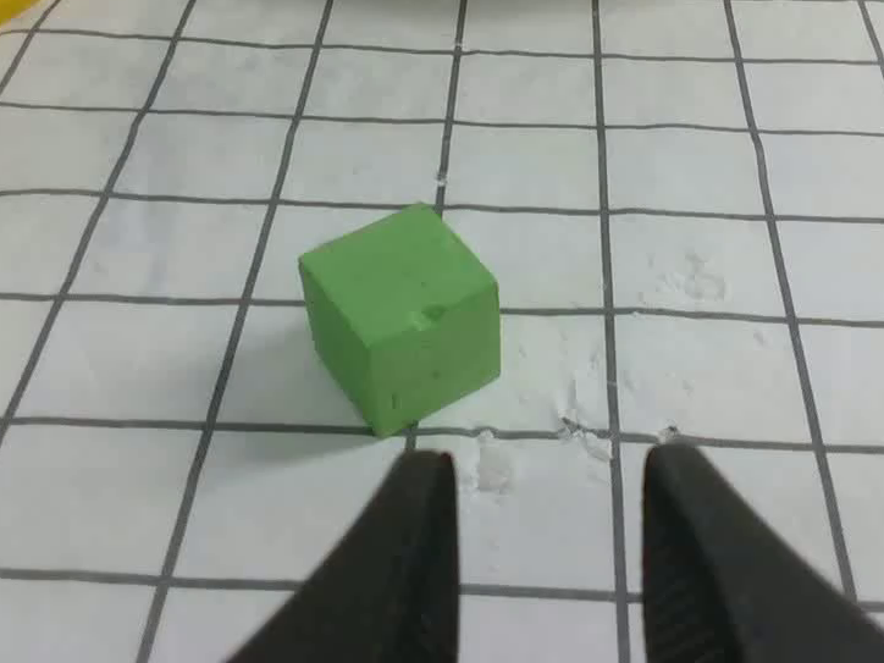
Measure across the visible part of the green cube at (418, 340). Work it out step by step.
Physical span ≈ 4.8 cm
Opposite edges: (361, 227), (450, 404)
Apparent span = sqrt((450 - 361)^2 + (404 - 227)^2) = 198 px
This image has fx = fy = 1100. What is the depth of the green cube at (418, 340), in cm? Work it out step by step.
Depth = focal length * physical span / apparent span = 1100 * 4.8 / 198 = 26.7 cm
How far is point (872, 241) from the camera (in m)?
0.319
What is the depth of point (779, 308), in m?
0.300
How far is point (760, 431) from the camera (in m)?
0.270
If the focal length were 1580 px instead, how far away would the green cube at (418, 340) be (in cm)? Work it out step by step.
Depth = focal length * physical span / apparent span = 1580 * 4.8 / 198 = 38.3 cm
